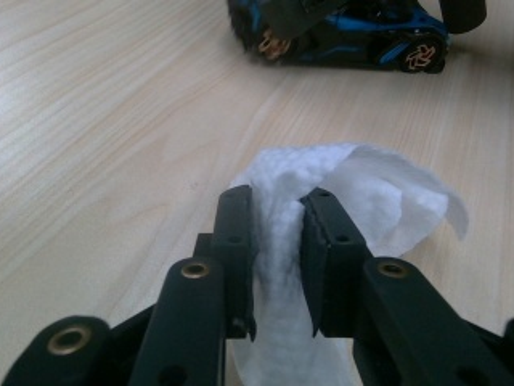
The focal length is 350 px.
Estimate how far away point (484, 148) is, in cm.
18.3
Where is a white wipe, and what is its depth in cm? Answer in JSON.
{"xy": [395, 198], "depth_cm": 10.7}
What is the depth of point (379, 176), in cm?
11.3
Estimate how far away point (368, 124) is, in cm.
18.4
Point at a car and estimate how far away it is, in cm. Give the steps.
Location: (381, 34)
Edge pixels: (236, 36), (448, 36)
Apparent span = 448 − 236 = 212 px
Real span ≈ 12.4 cm
Depth = focal length × real span ÷ apparent span = 350 × 12.4 ÷ 212 = 20.5 cm
